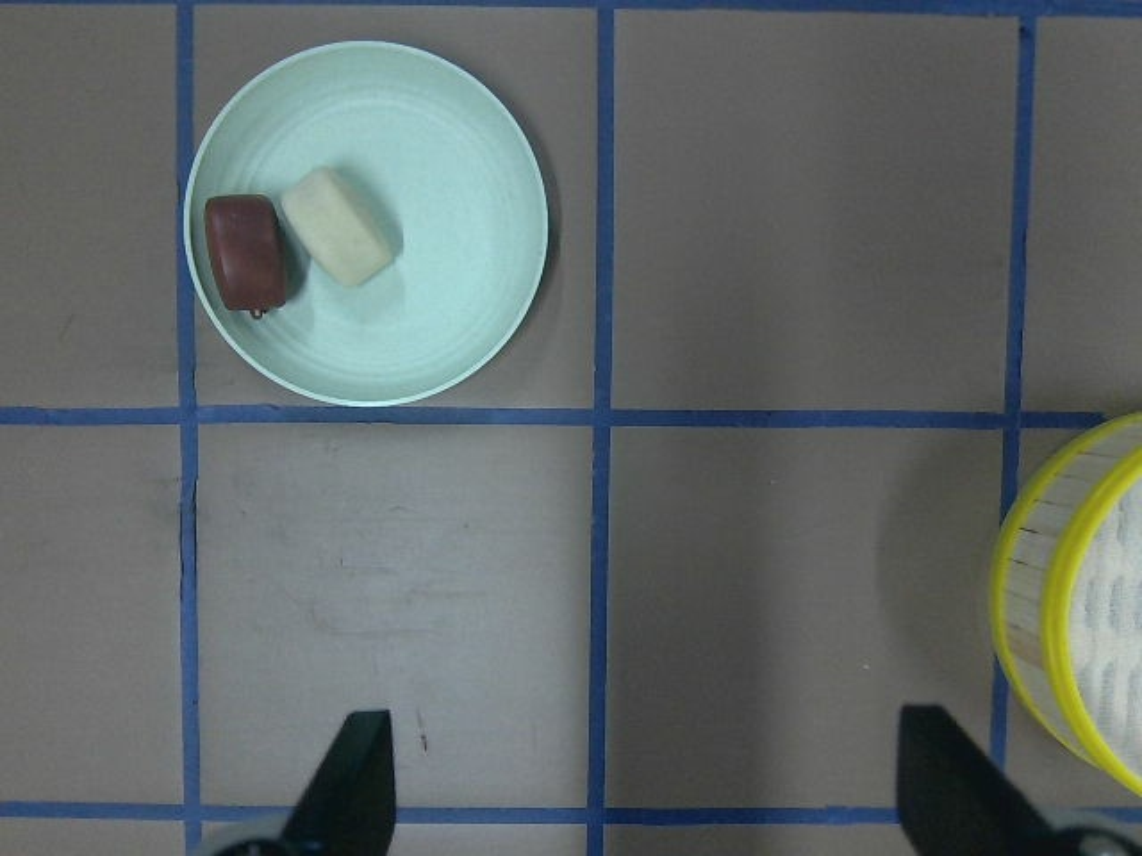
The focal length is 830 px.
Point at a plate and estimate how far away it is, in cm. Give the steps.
Pixel: (438, 159)
Opposite edges: (184, 223), (546, 223)
Span in the image = 546 − 184 = 362 px
Physical span ≈ 20.2 cm
Depth = focal length × physical span ÷ span in the image = 830 × 20.2 ÷ 362 = 46.3 cm
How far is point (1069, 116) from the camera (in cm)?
48.0
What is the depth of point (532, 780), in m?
0.495
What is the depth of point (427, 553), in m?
0.489
